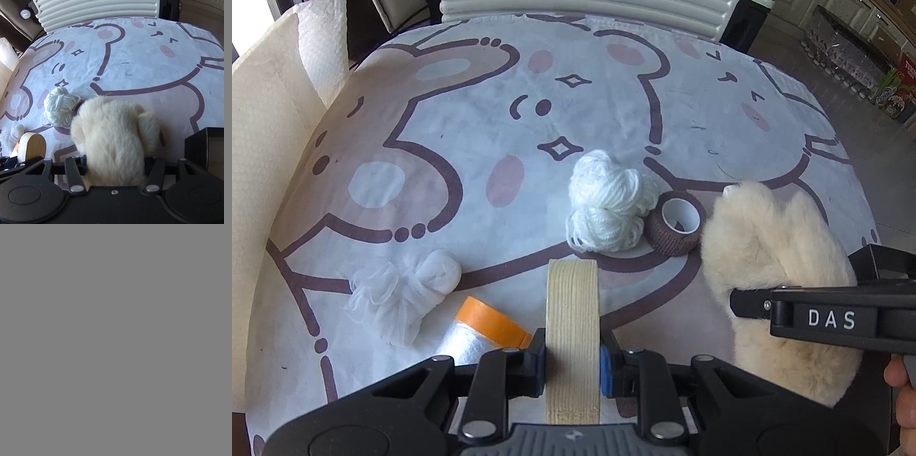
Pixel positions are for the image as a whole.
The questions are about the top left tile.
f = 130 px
camera-to-point at (35, 173) distance (inches)	2.7
sensor-to-cartoon-bear cloth at (147, 68) distance (inches)	10.3
closer to viewer the point at (14, 60) vs the point at (130, 34)	point at (130, 34)
the point at (95, 21) depth (from camera) (inches)	12.7
3D distance between the cartoon-bear cloth at (147, 68) and the point at (95, 21) (inches)	9.2
range to the point at (214, 192) (inches)	1.5
